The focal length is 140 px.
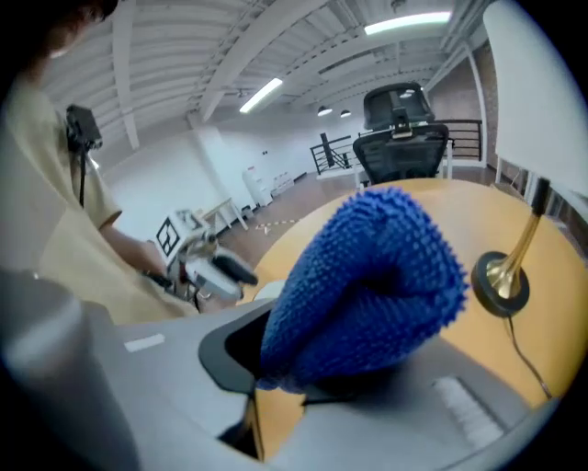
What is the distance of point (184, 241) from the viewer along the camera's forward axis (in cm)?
16.9

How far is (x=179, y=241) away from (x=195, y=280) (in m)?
0.06

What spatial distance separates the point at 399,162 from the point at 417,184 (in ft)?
0.89

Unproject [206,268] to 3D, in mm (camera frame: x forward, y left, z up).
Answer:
(190, 137, -58)

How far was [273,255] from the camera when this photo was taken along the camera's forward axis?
45.2 centimetres

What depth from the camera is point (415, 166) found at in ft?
1.96

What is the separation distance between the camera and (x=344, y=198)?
1.958 feet

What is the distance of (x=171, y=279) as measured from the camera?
0.600 feet

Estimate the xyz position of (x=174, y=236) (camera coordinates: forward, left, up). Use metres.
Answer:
(0.170, 0.181, -0.009)

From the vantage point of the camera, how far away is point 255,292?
351mm

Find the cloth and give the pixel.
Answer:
(367, 275)

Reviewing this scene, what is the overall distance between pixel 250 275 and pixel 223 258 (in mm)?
64

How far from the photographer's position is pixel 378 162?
0.68 metres

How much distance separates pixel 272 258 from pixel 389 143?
762 millimetres

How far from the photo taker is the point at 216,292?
17.9 cm
